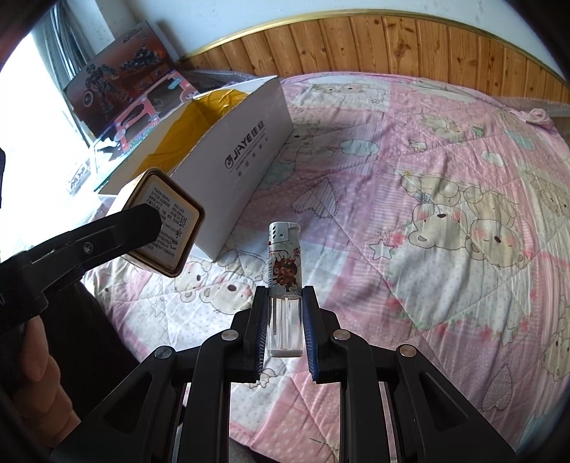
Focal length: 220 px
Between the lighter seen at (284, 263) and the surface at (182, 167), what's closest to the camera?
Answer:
The lighter seen at (284, 263)
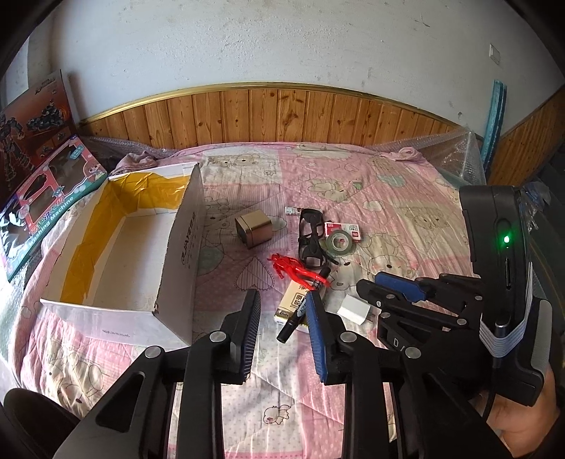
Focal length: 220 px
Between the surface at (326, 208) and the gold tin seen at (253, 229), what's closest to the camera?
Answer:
The gold tin seen at (253, 229)
